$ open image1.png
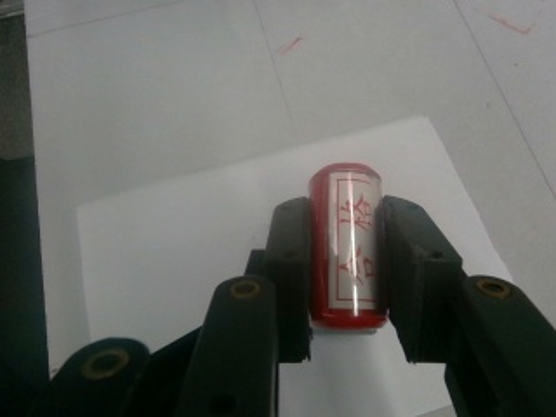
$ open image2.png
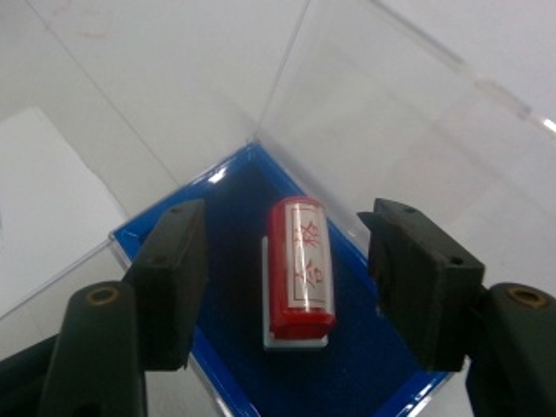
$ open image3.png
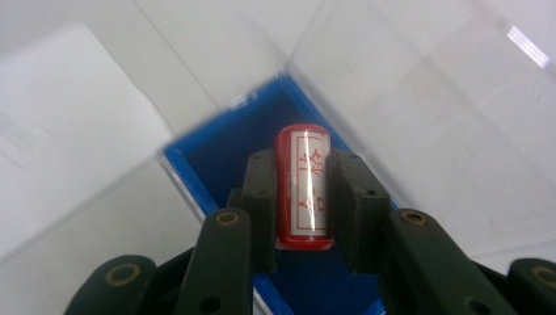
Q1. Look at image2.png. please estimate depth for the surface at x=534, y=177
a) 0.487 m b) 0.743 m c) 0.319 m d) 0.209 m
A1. d

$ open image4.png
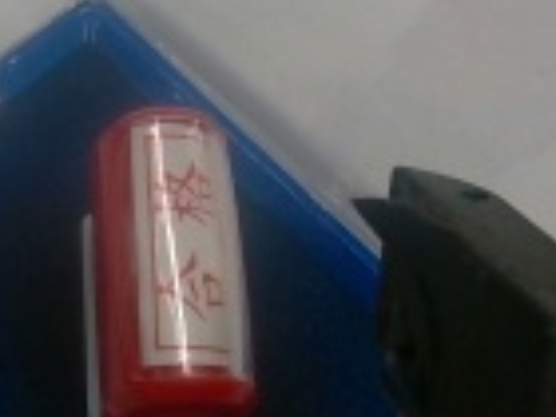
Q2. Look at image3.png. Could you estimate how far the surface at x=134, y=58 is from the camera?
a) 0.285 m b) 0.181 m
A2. b

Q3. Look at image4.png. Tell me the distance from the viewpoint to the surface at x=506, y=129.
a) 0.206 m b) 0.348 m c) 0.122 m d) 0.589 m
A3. a

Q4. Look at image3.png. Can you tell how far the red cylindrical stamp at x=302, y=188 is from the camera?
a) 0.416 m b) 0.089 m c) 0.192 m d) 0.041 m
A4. b

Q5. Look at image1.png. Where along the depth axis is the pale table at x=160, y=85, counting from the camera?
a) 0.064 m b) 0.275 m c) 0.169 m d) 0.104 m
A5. c

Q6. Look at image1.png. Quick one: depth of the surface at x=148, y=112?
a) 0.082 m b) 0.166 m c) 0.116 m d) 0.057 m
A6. b

